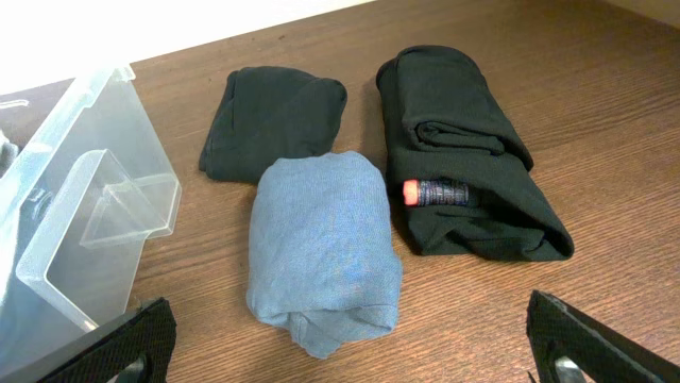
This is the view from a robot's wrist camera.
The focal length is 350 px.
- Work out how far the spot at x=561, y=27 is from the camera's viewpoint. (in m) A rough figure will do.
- Approx. 0.46 meters.
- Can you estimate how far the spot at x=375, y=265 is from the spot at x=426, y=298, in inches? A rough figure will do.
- Approx. 3 inches.
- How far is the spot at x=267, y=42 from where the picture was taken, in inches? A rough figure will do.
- Approx. 21 inches.
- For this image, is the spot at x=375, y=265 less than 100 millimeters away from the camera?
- No.
